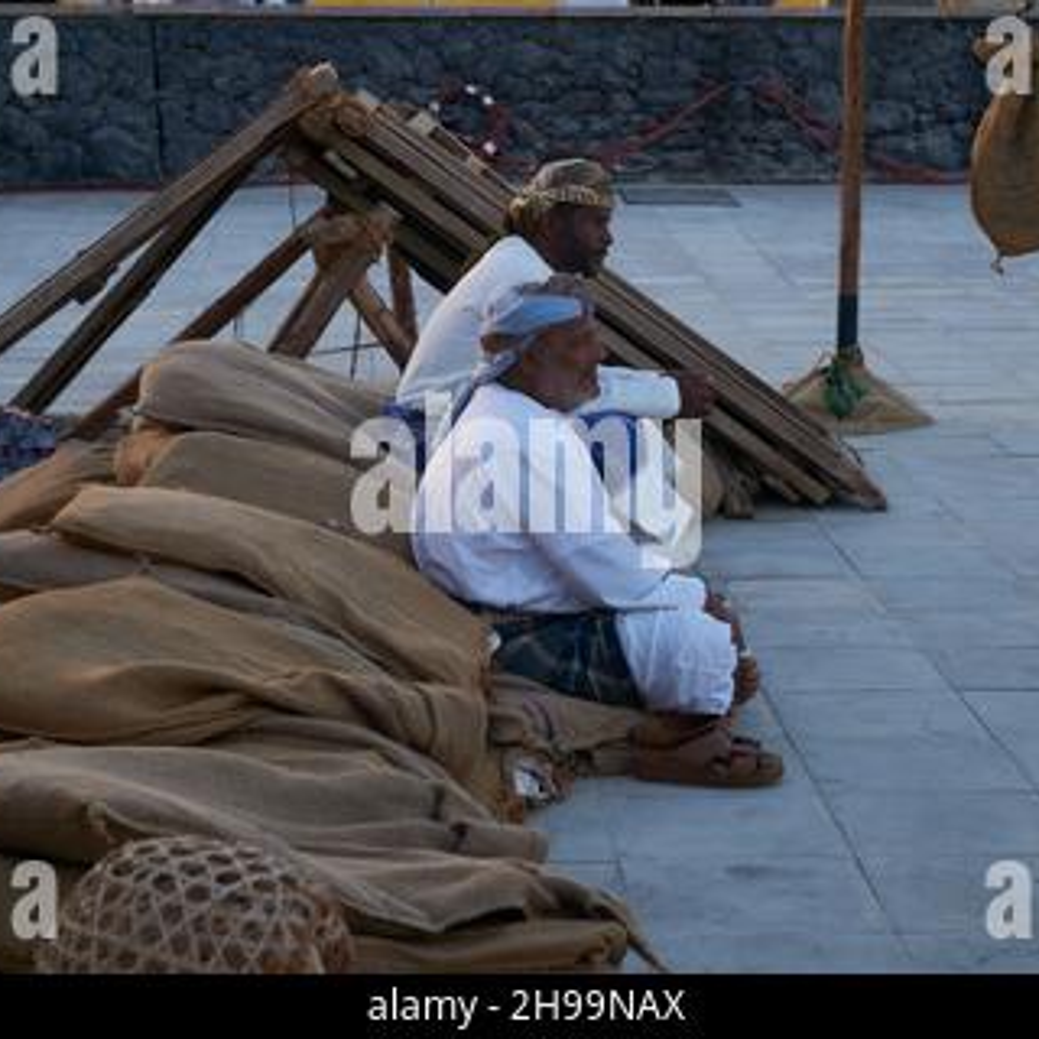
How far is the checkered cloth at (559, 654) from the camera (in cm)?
595.7
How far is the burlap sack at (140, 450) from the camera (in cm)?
679.3
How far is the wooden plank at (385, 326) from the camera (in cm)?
916.4
